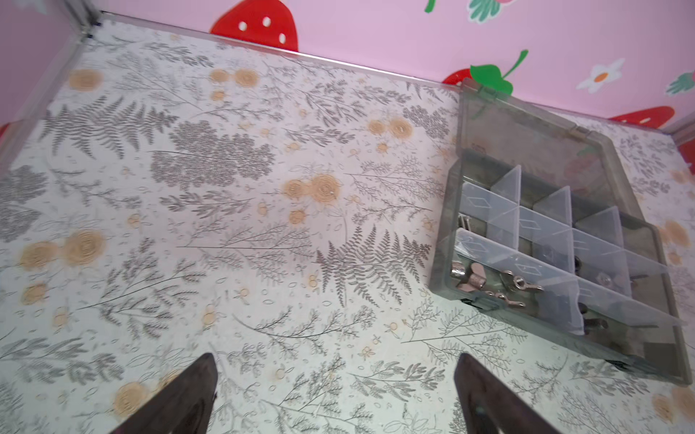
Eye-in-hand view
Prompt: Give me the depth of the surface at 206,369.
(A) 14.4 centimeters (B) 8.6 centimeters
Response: (B)

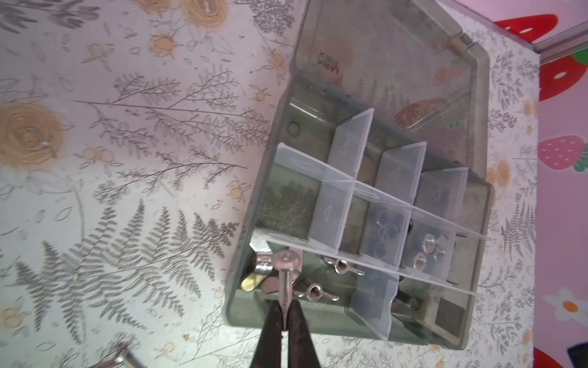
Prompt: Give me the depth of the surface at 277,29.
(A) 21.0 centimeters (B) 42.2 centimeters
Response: (A)

